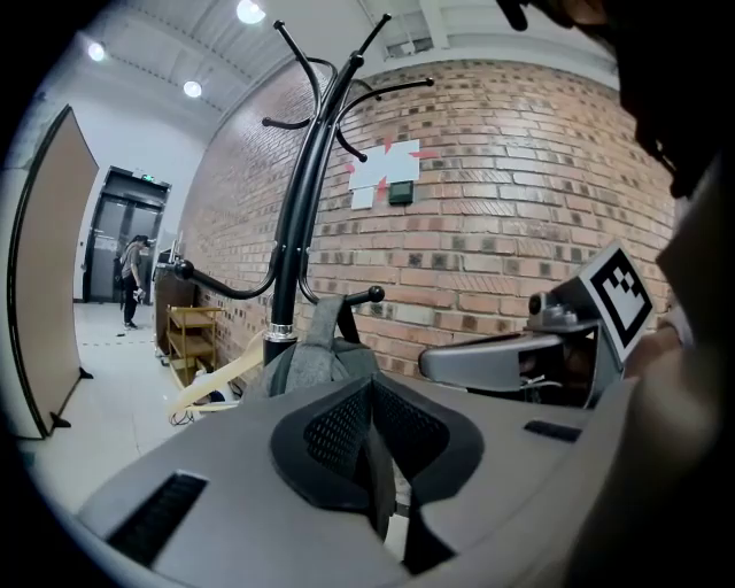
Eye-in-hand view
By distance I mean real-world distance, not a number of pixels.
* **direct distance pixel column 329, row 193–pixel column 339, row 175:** 97 mm
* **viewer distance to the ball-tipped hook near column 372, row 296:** 203 mm
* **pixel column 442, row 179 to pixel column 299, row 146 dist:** 900 mm
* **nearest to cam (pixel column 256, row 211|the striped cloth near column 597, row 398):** Striped cloth not found
